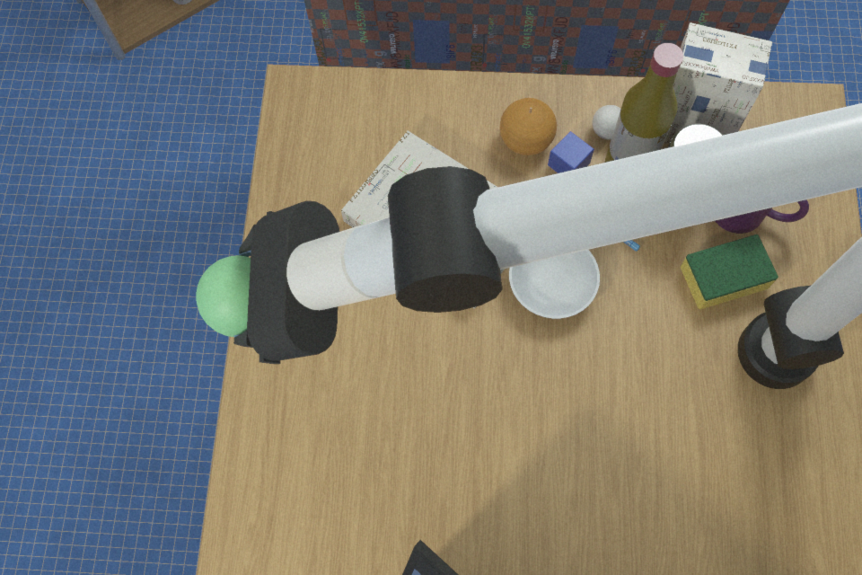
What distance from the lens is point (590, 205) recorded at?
0.558 m

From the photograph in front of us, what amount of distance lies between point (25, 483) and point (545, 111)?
1.278 metres

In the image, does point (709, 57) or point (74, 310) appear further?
point (74, 310)

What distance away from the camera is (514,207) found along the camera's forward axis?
562 mm

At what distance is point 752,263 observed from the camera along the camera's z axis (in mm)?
1077

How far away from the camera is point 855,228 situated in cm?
113.0

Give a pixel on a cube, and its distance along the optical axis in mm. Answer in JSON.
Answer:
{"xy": [570, 154], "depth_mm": 1132}

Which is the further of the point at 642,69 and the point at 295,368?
the point at 642,69

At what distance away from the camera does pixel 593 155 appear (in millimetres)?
1173

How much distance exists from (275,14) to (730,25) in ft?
3.588

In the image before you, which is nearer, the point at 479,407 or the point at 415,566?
the point at 415,566

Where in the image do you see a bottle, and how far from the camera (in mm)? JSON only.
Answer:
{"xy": [647, 108], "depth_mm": 1010}

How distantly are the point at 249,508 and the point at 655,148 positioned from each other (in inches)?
24.23

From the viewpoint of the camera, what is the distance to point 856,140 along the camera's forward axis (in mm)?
554

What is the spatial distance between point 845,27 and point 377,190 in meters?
1.501

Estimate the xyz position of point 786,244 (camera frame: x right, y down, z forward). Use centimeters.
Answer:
(42.9, -5.2, 112.4)

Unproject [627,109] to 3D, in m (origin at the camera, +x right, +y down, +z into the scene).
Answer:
(0.218, -0.198, 1.033)

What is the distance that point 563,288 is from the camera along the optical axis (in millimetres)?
1105

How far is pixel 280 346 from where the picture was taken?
674mm
